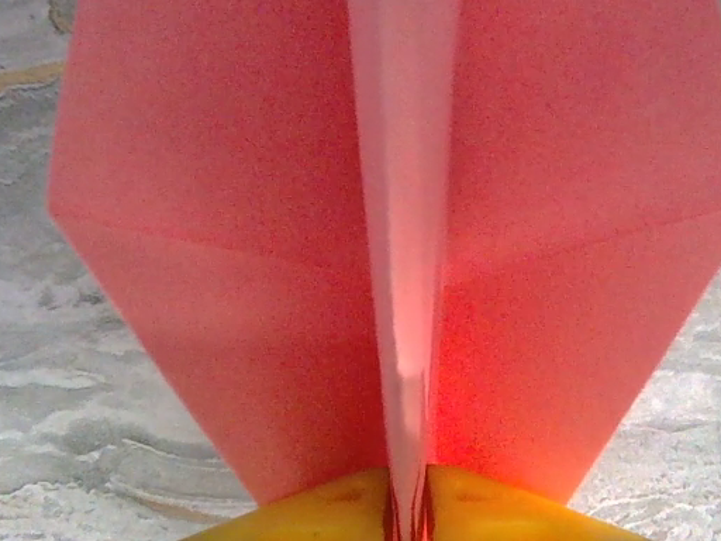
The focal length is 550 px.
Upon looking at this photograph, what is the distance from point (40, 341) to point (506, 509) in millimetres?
78

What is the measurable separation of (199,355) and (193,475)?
24mm

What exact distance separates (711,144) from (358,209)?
0.06 metres

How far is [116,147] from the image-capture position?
0.286 feet

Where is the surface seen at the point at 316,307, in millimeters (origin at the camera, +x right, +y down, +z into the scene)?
(-7, 6, 93)

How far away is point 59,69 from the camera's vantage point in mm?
84

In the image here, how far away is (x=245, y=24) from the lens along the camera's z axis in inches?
3.37

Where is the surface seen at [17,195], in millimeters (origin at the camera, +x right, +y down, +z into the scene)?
(-52, -11, 88)

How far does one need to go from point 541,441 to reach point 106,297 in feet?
0.26

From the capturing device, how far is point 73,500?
0.333 feet

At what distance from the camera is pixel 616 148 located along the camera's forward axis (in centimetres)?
9.0

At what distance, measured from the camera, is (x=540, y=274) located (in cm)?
9.3

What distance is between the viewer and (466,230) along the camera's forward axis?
3.62 inches

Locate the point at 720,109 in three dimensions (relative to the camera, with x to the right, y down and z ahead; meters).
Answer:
(0.063, -0.028, 0.092)

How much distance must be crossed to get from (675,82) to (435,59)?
43 millimetres

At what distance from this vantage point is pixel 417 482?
7.8 cm

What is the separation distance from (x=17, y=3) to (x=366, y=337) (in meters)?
0.07

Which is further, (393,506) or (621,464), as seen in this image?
(621,464)

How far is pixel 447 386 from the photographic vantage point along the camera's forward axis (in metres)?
0.10

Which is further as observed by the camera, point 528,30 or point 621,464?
point 621,464
